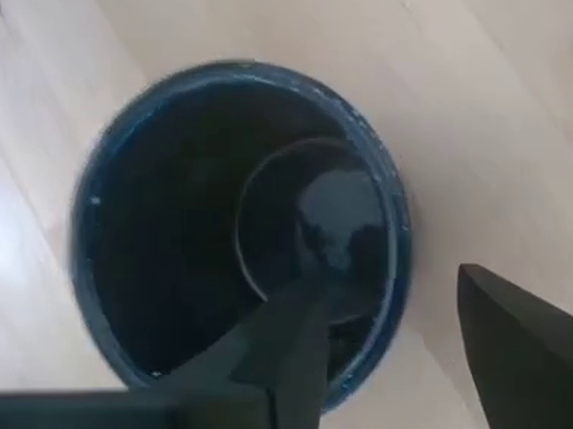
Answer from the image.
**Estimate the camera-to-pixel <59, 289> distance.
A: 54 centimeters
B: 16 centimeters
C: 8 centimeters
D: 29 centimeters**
D

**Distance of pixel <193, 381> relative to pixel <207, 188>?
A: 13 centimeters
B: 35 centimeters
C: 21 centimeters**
A

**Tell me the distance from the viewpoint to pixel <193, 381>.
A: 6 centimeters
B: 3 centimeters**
A

